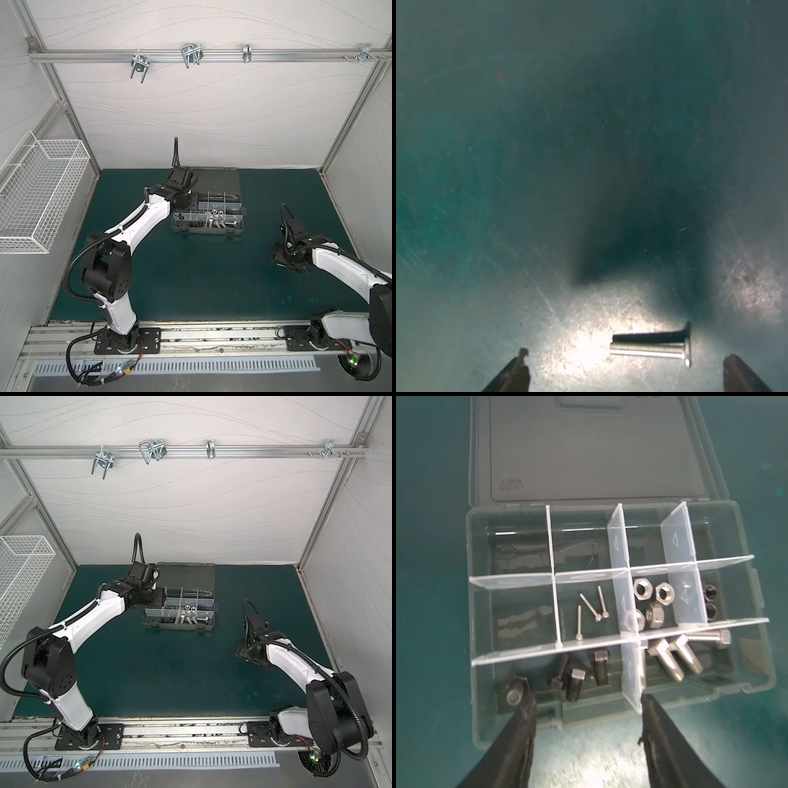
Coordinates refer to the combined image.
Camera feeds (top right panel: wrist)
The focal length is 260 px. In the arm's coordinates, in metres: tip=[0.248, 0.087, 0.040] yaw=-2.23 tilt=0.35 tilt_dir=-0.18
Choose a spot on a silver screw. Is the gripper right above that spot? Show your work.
Silver screw: pixel (649, 349)
Going straight down, the gripper lands at: (631, 325)
Error right in the picture ≈ 0.009 m
Error up in the picture ≈ -0.010 m
Picture right, in the arm's axes = (cos(yaw), sin(yaw)) = (cos(-2.23), sin(-2.23)) = (-0.612, -0.790)
Picture up, in the arm's axes = (-sin(yaw), cos(yaw)) = (0.790, -0.612)
Move = error right · picture right + error up · picture up = 0.009 · (-0.612, -0.790) + (-0.010) · (0.790, -0.612) = (-0.013, -0.001) m
Target = tip + move = (0.248, 0.087) + (-0.013, -0.001) = (0.235, 0.086) m
Length of the move = √((-0.013)² + (-0.001)²) = 0.013 m
Lined up (within 0.02 m)? 0.013 < 0.02, so yes
